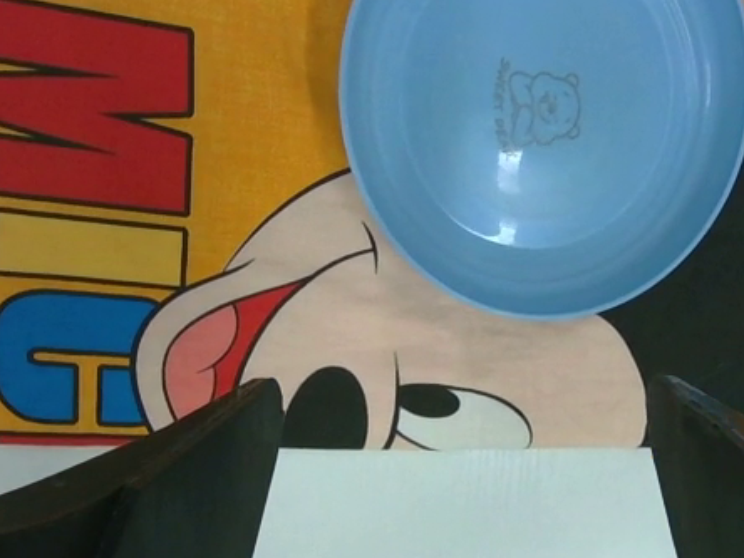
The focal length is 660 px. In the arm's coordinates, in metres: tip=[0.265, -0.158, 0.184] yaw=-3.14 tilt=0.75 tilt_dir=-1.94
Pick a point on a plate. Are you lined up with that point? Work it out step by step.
Plate: at (547, 91)
Spot straight below the gripper: (351, 290)
Error right in the picture ≈ 0.094 m
Error up in the picture ≈ 0.091 m
Picture right, in the arm's axes = (cos(yaw), sin(yaw)) = (cos(-3.14), sin(-3.14)) = (-1.000, -0.002)
Picture up, in the arm's axes = (-sin(yaw), cos(yaw)) = (0.002, -1.000)
Move = error right × picture right + error up × picture up = 0.094 × (-1.000, -0.002) + 0.091 × (0.002, -1.000) = (-0.094, -0.091) m
Target = tip + move = (0.265, -0.158) + (-0.094, -0.091) = (0.171, -0.249) m
Length of the move = √((-0.094)² + (-0.091)²) = 0.131 m
Lined up (within 0.02 m)? 0.131 ≥ 0.02, so no
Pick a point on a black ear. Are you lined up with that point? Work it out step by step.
Black ear: at (734, 324)
Spot straight below the gripper: (351, 290)
Error right in the picture ≈ 0.217 m
Error up in the picture ≈ -0.031 m
Picture right, in the arm's axes = (cos(yaw), sin(yaw)) = (cos(-3.14), sin(-3.14)) = (-1.000, -0.002)
Picture up, in the arm's axes = (-sin(yaw), cos(yaw)) = (0.002, -1.000)
Move = error right × picture right + error up × picture up = 0.217 × (-1.000, -0.002) + (-0.031) × (0.002, -1.000) = (-0.217, 0.031) m
Target = tip + move = (0.265, -0.158) + (-0.217, 0.031) = (0.048, -0.127) m
Length of the move = √((-0.217)² + 0.031²) = 0.219 m
Lined up (within 0.02 m)? 0.219 ≥ 0.02, so no
